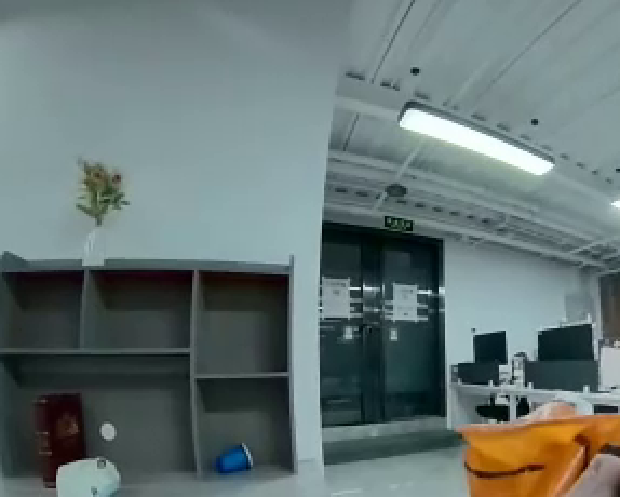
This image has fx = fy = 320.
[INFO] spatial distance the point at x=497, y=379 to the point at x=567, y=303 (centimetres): 258.5
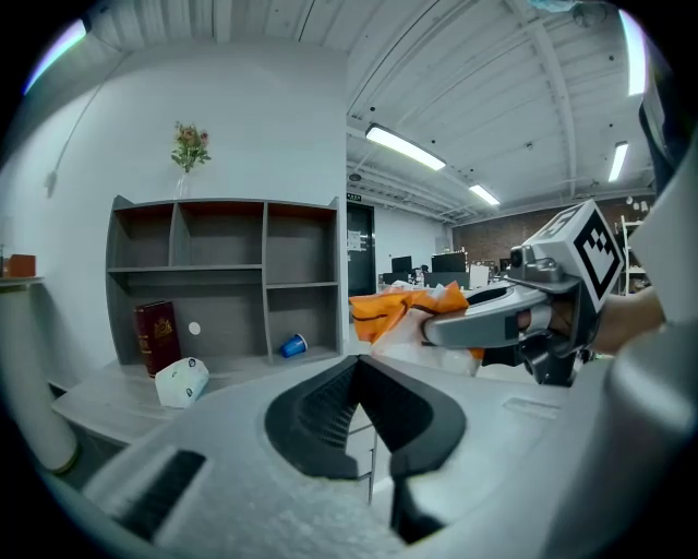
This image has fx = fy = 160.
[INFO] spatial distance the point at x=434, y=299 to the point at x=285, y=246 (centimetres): 61.6
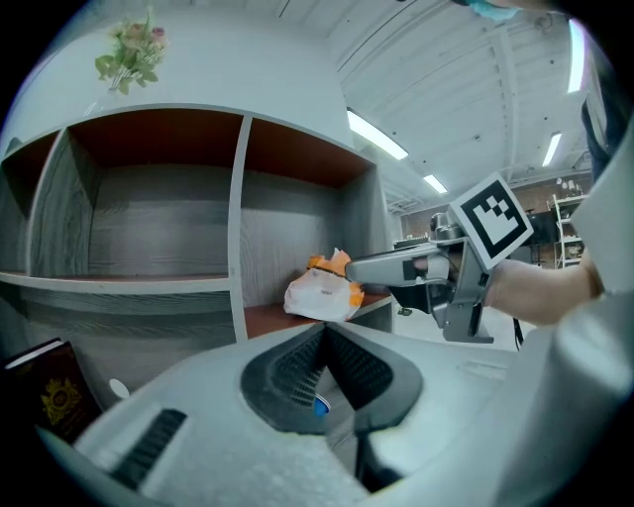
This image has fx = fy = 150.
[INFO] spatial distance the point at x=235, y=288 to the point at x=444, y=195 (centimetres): 574.4
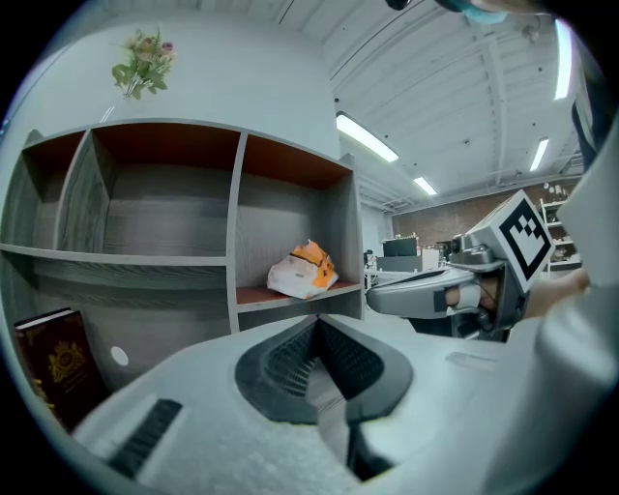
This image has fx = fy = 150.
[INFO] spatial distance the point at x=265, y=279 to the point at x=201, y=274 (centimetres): 13.8
